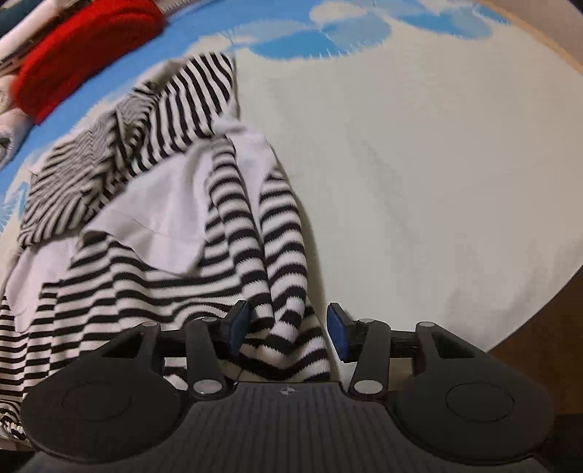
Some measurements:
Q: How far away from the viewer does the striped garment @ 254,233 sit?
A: Somewhere near 192 millimetres.
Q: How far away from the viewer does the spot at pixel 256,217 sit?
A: Somewhere near 200 millimetres.
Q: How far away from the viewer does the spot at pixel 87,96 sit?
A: Somewhere near 521 millimetres.
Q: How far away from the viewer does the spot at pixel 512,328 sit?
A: Somewhere near 144 millimetres.
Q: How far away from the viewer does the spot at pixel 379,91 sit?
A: Somewhere near 270 millimetres.
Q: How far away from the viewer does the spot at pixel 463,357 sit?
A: Somewhere near 66 millimetres.
